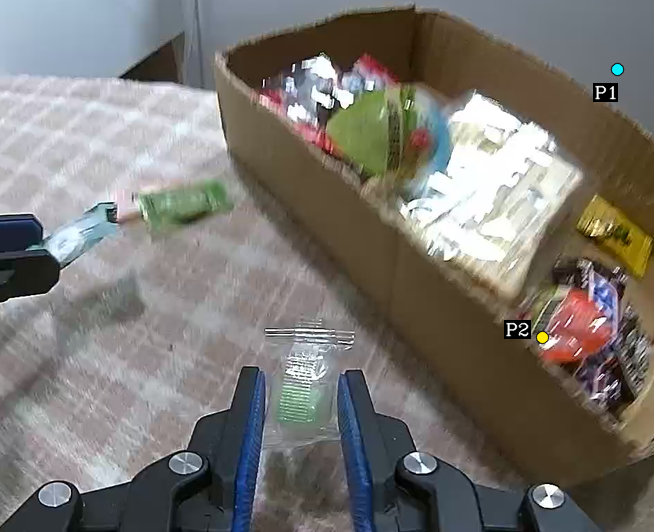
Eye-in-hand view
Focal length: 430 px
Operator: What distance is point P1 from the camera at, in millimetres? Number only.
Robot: 474
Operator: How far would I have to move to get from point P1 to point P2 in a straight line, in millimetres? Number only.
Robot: 579
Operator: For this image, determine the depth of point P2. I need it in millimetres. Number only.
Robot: 140
